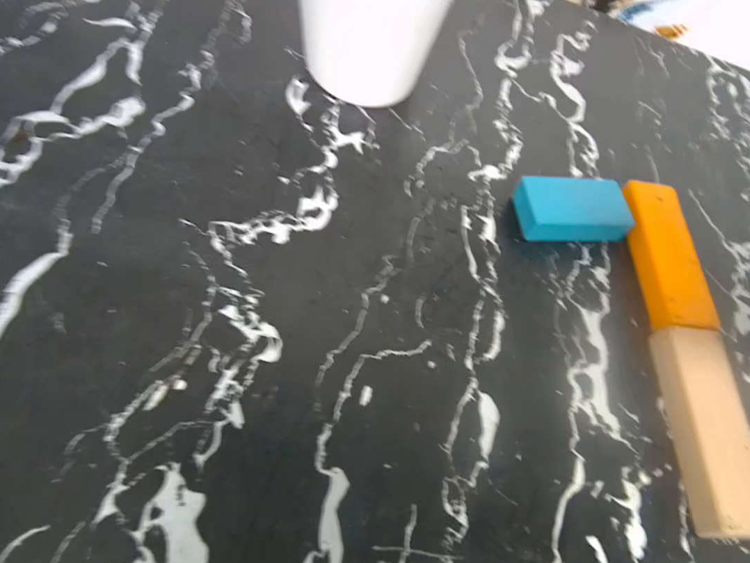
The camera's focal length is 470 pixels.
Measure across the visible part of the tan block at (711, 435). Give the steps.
True size ≈ 3.5 cm
Edge pixels: (675, 447), (749, 424)
Size in pixels = √((749 - 675)² + (447 - 424)²) = 77 px
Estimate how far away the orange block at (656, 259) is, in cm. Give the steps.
True size ≈ 3.3 cm
Edge pixels: (635, 266), (694, 249)
Size in pixels = √((694 - 635)² + (266 - 249)²) = 61 px
Depth = focal length × true size / size in pixels = 470 × 3.3 / 61 = 25.4 cm
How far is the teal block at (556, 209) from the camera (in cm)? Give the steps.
True size ≈ 6.4 cm
Edge pixels: (515, 209), (629, 209)
Size in pixels = 629 - 515 = 114 px
Depth = focal length × true size / size in pixels = 470 × 6.4 / 114 = 26.4 cm
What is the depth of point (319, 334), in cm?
20.4
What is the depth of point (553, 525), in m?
0.19
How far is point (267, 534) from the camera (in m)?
0.17
